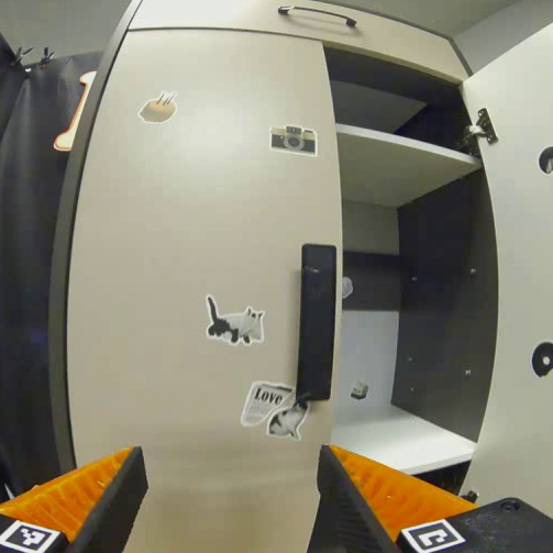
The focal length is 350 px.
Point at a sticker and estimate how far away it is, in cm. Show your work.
Position in the image: (235, 329)
Endpoints: (209, 316), (262, 329)
Size in pixels = √((262 − 209)² + (329 − 316)²) = 55 px
Actual size ≈ 4.7 cm
Distance from the camera = focal length × actual size ÷ size in pixels = 350 × 4.7 ÷ 55 = 29.9 cm
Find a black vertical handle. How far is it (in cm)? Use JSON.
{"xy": [318, 255], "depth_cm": 26.7}
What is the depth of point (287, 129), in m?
0.31
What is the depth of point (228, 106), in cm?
30.2
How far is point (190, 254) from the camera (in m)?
0.29
